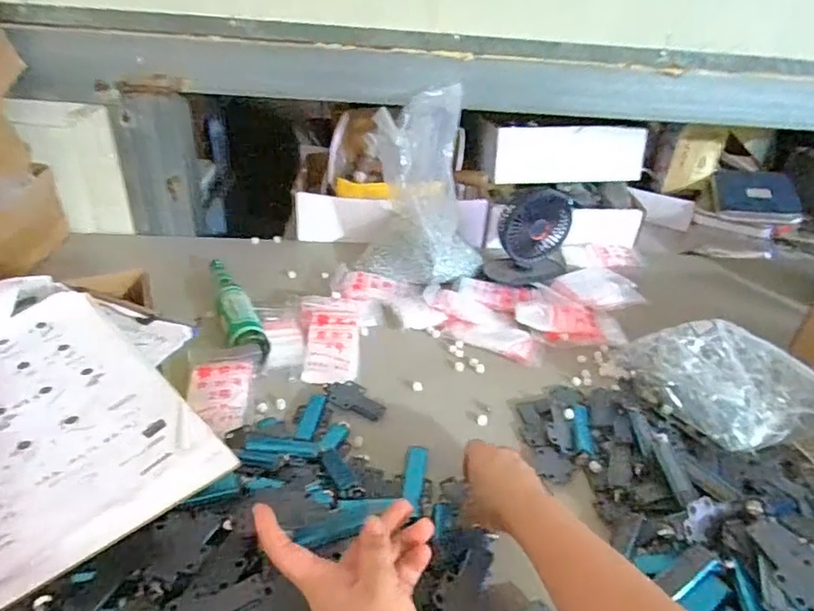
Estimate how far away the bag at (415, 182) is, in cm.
85.3
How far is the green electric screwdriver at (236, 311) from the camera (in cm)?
79.4
